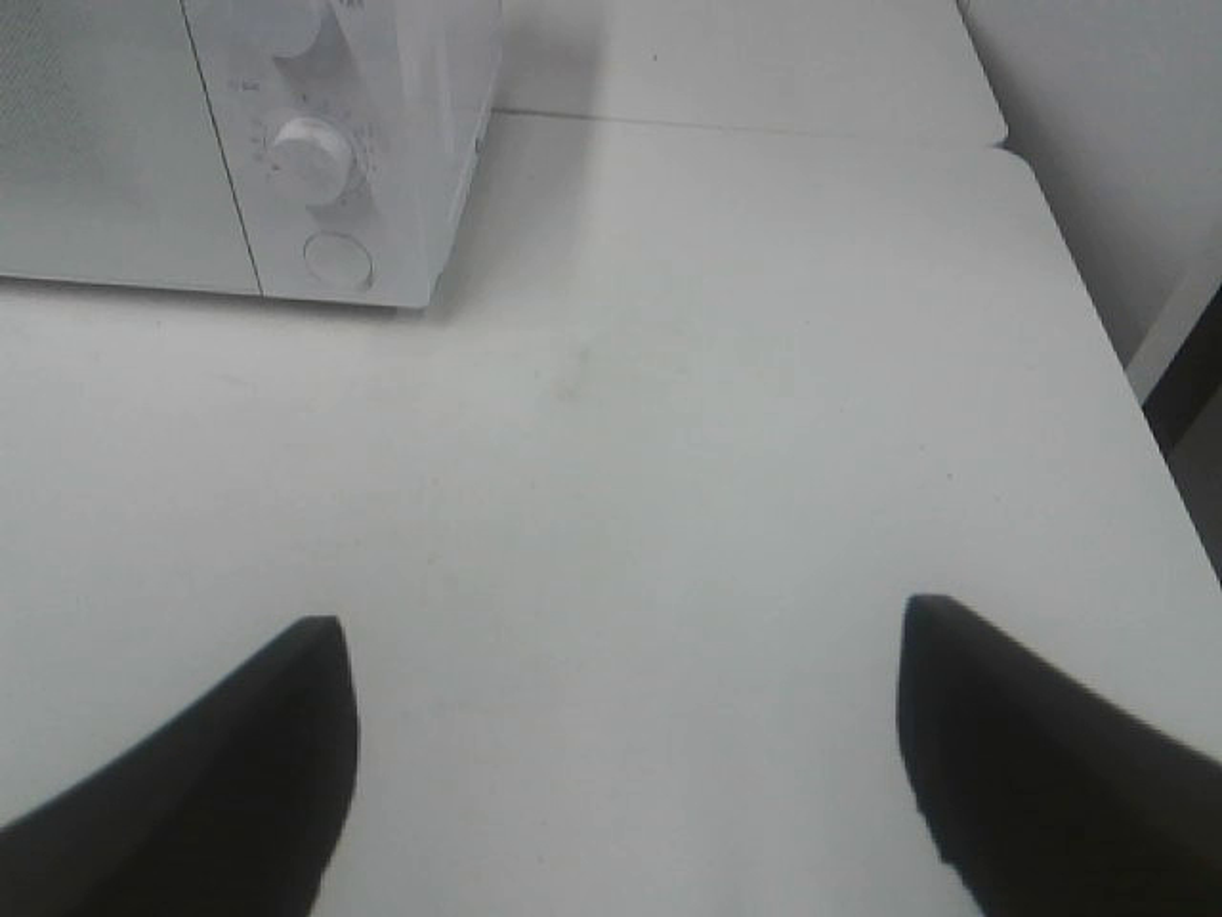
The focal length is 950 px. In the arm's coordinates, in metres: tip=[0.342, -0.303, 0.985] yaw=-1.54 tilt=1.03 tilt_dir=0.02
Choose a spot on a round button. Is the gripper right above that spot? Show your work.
Round button: pixel (337, 258)
Going straight down, the gripper lands: below the image
Error right in the image ≈ -0.130 m
Error up in the image ≈ 0.325 m
Image right, in the arm's axes = (cos(yaw), sin(yaw)) = (cos(-1.54), sin(-1.54)) = (0.031, -1.000)
Image up, in the arm's axes = (-sin(yaw), cos(yaw)) = (1.000, 0.031)
Move = error right × image right + error up × image up = -0.130 × (0.031, -1.000) + 0.325 × (1.000, 0.031) = (0.321, 0.140) m
Target = tip + move = (0.342, -0.303) + (0.321, 0.140) = (0.663, -0.163) m
Distance to move = √(0.321² + 0.140²) = 0.350 m
Lined up (within 0.02 m)? 0.350 ≥ 0.02, so no
